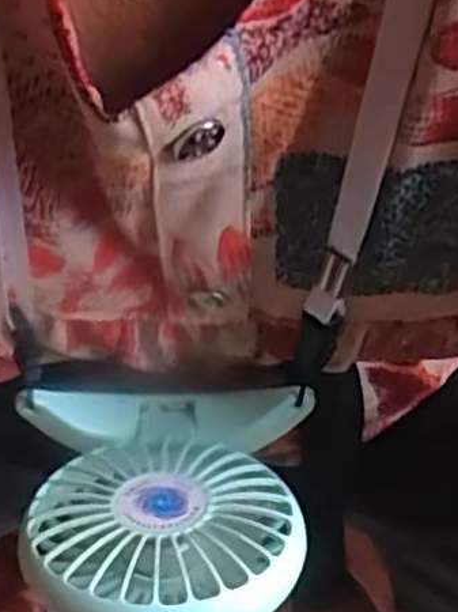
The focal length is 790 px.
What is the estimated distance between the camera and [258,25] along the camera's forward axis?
0.174 metres

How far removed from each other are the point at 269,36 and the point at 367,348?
0.107 metres

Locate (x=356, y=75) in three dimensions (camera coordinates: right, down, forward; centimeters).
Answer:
(2.8, -5.0, 19.1)

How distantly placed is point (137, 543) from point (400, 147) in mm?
127

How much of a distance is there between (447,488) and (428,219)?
185mm

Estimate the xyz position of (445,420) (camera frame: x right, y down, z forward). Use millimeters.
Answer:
(92, 50, 344)

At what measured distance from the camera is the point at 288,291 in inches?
9.35

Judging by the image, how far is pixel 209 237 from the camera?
0.225 metres

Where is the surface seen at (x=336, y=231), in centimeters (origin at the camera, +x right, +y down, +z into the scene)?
(2.7, -1.8, 21.4)

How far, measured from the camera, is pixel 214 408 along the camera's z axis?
27.0 cm

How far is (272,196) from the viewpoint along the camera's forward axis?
0.724ft

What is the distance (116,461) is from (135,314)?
0.048 m

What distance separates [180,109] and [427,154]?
60 millimetres

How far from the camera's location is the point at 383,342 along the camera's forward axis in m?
0.247

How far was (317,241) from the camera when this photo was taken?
22.2 centimetres

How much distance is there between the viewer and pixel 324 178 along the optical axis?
0.697 feet

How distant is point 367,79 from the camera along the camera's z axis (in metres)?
0.190
